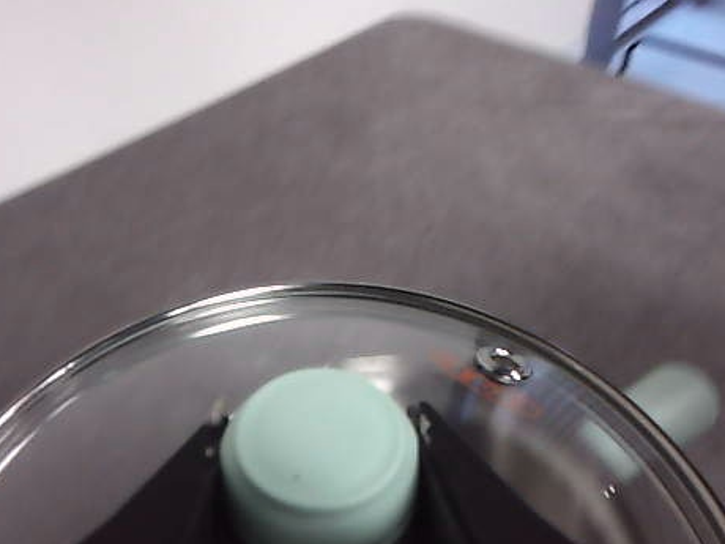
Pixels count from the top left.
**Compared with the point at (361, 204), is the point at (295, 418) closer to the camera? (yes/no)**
yes

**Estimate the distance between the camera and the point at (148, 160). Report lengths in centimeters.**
64.6 cm

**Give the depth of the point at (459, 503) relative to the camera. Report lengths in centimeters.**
8.7 cm

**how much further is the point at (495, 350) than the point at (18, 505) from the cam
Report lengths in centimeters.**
3.3 cm

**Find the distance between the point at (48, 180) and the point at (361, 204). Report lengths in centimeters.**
27.5 cm

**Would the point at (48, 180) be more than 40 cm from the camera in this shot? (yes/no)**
yes

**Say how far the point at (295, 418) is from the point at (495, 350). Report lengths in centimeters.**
8.2 cm

